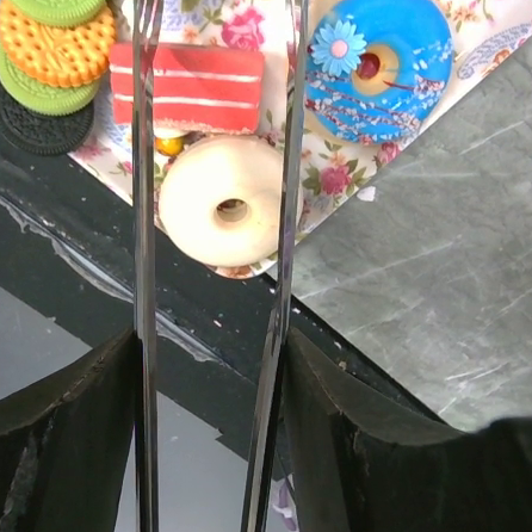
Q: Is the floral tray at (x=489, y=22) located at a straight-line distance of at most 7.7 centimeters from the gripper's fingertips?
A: No
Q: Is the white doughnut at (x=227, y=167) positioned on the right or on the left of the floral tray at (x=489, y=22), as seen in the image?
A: left
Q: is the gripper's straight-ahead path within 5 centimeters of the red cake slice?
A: Yes
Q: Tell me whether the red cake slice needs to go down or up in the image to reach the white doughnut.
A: down
